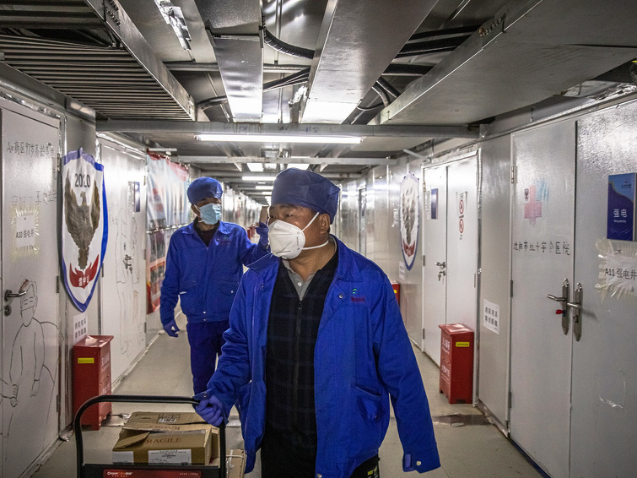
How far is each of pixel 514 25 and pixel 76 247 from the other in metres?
3.14

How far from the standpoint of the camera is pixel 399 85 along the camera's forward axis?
413cm

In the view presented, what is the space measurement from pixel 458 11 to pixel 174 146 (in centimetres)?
434

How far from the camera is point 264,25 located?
2.53 metres

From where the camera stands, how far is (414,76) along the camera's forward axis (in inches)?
144

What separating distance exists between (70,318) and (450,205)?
360 centimetres

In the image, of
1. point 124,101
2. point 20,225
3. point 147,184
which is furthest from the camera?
point 147,184

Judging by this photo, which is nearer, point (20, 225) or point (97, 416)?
point (20, 225)

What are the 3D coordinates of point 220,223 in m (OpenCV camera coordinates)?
(-0.75, -0.12, 3.63)

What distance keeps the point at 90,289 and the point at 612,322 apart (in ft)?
11.6

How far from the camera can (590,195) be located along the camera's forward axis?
2.67 meters

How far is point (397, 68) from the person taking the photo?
337 cm

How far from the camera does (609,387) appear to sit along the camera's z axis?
8.25ft

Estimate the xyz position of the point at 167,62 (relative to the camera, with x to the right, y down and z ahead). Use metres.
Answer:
(-1.06, -1.24, 3.32)

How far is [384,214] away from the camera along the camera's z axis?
7.70 metres

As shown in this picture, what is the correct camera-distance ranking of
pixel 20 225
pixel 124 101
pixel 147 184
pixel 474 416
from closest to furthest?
pixel 20 225 < pixel 124 101 < pixel 474 416 < pixel 147 184

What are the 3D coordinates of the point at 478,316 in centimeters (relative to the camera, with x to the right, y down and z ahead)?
(139, 67, 418)

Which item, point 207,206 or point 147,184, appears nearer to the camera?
point 207,206

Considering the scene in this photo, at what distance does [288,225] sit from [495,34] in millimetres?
1129

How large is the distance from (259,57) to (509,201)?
7.10 ft

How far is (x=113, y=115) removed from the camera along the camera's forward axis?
3761 millimetres

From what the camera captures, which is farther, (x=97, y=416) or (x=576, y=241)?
(x=97, y=416)

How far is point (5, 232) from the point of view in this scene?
257cm
